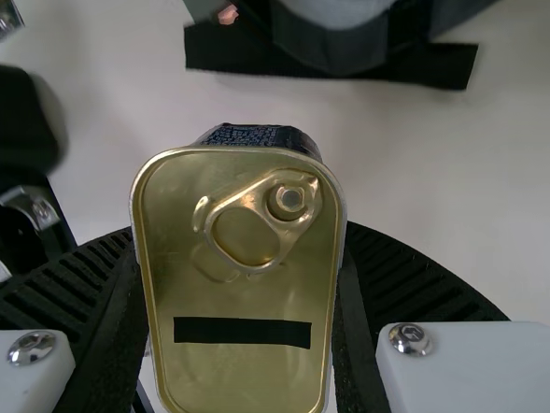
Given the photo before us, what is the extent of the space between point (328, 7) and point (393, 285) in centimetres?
20.6

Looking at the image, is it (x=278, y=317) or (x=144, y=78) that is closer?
(x=278, y=317)

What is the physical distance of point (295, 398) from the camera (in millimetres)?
105

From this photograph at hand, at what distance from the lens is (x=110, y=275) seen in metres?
0.090

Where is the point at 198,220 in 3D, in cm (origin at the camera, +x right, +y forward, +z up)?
(-1.9, 9.3, -0.3)

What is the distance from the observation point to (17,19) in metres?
0.280

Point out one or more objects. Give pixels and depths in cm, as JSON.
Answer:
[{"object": "tin", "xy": [241, 375], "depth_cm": 10.4}]

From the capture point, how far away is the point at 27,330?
2.55 inches

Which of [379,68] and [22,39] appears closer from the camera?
[379,68]

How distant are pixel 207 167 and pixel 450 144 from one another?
0.191 m

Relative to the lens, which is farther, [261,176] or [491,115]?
[491,115]

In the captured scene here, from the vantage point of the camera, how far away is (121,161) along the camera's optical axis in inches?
10.57

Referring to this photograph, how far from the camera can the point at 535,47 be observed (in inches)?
8.64

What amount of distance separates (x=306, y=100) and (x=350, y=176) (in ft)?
0.191

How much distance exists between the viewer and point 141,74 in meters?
0.264

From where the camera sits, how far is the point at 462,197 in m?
0.229

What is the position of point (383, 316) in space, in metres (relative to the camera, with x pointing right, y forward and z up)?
(0.023, 0.077, -0.023)

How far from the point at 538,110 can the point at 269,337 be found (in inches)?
8.67
